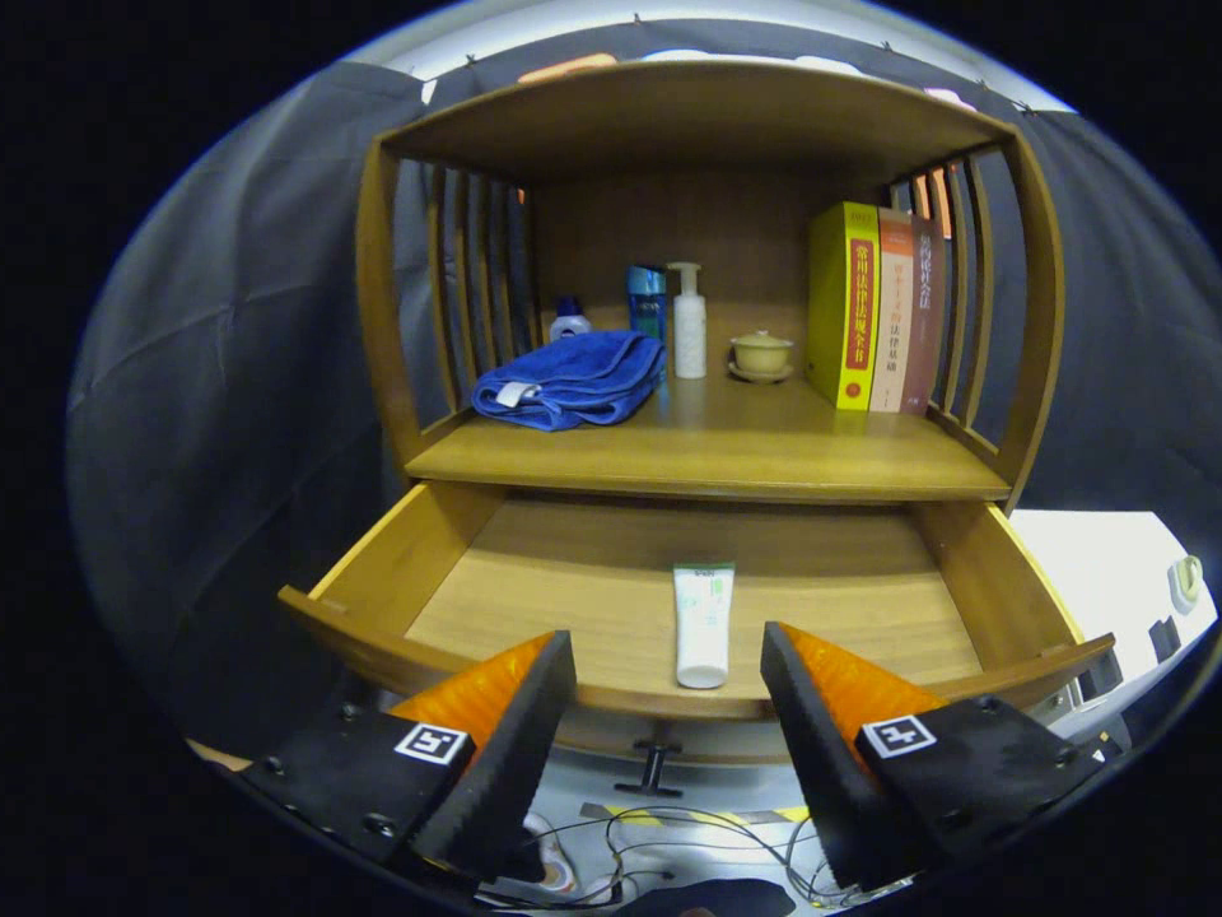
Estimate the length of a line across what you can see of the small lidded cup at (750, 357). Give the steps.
Physical span ≈ 8.9 cm
Opposite edges: (728, 357), (791, 357)
Span in pixels = 791 - 728 = 63 px
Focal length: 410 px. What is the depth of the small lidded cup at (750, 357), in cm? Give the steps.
Distance = focal length · physical span / span in pixels = 410 · 8.9 / 63 = 57.9 cm
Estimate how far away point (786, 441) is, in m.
0.380
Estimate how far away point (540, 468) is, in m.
0.336
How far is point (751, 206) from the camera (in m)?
0.498
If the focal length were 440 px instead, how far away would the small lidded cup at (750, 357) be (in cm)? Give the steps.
Distance = focal length · physical span / span in pixels = 440 · 8.9 / 63 = 62.2 cm
